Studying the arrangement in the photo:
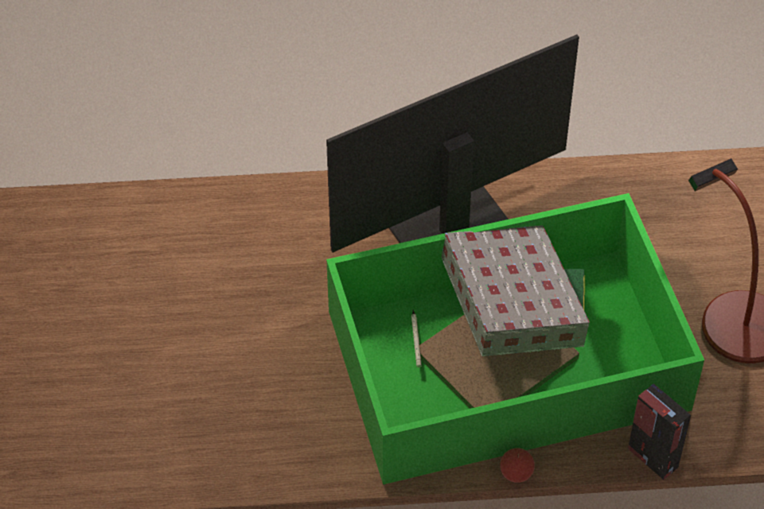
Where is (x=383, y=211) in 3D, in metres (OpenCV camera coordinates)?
(0.004, -0.082, 3.603)

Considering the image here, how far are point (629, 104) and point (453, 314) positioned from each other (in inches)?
53.81

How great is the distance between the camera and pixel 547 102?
3615 millimetres

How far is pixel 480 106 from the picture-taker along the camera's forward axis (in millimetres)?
3510

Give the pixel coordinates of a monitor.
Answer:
(450, 150)

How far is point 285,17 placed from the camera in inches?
196.51

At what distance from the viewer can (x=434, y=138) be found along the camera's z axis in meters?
3.511

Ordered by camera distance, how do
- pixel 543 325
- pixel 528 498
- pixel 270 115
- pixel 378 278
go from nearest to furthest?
pixel 543 325 < pixel 378 278 < pixel 528 498 < pixel 270 115

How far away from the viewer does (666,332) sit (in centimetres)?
351.2

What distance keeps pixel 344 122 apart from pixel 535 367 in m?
1.405

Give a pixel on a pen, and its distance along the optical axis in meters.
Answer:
(416, 339), 3.563 meters

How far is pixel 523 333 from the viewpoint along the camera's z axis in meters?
3.349

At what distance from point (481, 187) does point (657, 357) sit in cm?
52.4

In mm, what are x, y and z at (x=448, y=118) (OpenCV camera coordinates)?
(124, -254, 3486)

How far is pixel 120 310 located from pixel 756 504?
1.471 meters

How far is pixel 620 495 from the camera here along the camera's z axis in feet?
13.494

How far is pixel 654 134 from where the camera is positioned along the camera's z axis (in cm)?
474.2

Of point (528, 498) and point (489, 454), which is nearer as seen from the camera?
point (489, 454)
